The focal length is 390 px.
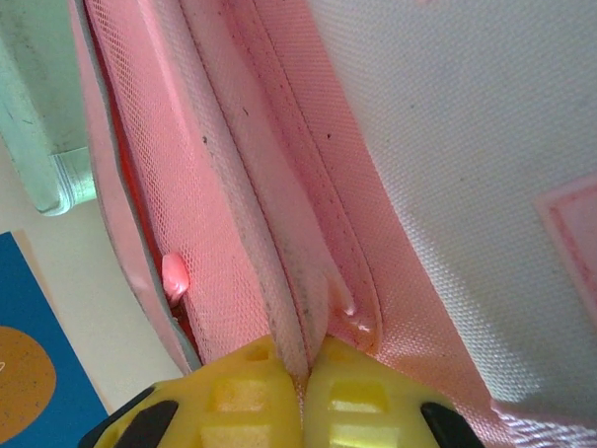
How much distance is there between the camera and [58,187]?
383 millimetres

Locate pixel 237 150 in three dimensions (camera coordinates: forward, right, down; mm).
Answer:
(86, -14, -16)

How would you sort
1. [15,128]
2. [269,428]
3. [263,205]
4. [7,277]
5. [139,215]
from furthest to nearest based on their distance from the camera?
[7,277] → [15,128] → [139,215] → [263,205] → [269,428]

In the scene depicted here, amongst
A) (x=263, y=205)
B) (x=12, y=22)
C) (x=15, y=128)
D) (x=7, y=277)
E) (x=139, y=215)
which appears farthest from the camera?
(x=7, y=277)

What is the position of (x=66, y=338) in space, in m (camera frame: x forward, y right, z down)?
(0.586, -0.355, 0.176)

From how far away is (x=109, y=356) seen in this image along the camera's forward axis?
0.612 meters

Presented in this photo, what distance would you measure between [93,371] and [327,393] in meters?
0.652

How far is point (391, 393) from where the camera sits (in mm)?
67

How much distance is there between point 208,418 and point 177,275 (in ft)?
0.213

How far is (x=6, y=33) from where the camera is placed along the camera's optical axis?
350 millimetres

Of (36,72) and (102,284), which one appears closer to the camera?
(36,72)

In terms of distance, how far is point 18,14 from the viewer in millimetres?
354

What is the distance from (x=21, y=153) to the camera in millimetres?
458

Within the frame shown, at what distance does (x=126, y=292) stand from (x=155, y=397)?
0.642 m

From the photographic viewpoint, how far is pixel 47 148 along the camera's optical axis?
369 millimetres

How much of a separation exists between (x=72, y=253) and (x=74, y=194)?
26.4 cm

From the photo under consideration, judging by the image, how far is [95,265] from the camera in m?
0.625

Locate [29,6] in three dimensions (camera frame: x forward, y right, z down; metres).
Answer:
(0.359, -0.255, -0.206)

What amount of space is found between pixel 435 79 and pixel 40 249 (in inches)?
26.25

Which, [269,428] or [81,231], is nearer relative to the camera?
[269,428]

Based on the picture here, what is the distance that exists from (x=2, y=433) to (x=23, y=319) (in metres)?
0.152

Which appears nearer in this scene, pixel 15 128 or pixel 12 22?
pixel 12 22

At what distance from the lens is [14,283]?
0.562 m
